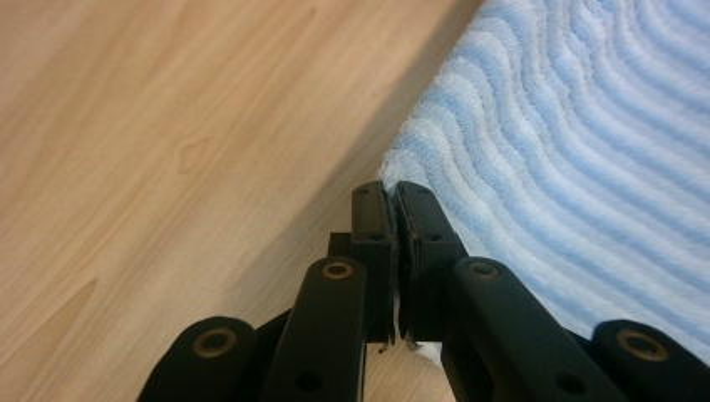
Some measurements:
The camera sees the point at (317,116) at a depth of 18.7 centimetres.
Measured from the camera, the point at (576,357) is 5.2 centimetres away.
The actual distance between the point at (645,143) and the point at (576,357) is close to 16.4 centimetres.
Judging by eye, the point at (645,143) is 16.8 centimetres from the camera.
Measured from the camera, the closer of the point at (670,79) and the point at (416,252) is the point at (416,252).
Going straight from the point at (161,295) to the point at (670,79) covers 26.5 centimetres.
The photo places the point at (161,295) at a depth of 17.1 centimetres.
